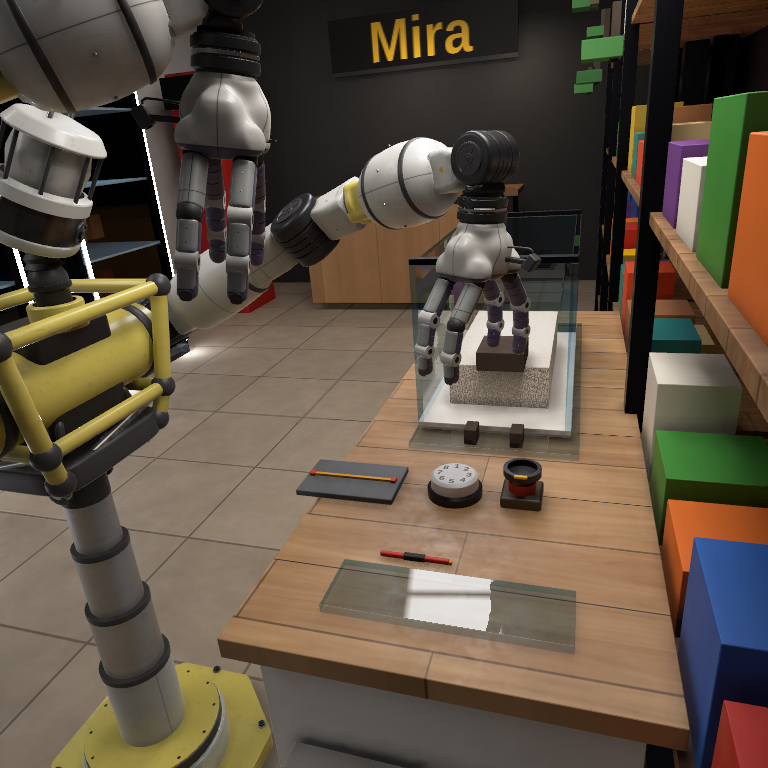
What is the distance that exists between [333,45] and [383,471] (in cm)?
612.2

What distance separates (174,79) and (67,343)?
5.227 metres

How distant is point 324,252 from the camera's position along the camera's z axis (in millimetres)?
1299

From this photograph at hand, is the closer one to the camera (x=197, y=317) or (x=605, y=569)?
(x=605, y=569)

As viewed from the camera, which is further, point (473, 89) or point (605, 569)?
point (473, 89)

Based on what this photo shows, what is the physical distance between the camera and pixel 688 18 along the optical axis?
2313 millimetres

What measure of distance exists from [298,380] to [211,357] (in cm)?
104.7

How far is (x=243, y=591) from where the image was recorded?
2341mm

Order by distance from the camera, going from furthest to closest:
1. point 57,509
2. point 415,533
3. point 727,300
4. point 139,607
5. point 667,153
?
1. point 57,509
2. point 139,607
3. point 667,153
4. point 415,533
5. point 727,300

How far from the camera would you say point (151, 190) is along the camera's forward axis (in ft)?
15.097

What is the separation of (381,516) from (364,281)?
4827 millimetres

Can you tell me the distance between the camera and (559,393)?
5.491 feet

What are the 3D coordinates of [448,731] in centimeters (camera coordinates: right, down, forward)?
(10.0, 54.0, 94.7)

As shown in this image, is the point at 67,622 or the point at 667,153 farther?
the point at 67,622

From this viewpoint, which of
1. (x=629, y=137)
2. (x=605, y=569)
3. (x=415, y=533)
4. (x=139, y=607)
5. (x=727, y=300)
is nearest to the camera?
(x=727, y=300)

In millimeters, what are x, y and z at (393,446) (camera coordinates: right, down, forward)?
(24, 155, 1515)

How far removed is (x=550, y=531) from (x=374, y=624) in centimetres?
39.2

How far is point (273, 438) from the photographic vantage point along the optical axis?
3544mm

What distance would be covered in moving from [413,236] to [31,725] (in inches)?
182.37

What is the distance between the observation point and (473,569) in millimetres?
1069

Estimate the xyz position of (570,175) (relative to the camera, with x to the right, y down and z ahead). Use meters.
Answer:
(1.877, -2.098, 6.130)

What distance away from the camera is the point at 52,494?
1.157 metres

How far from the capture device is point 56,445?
112.3 cm
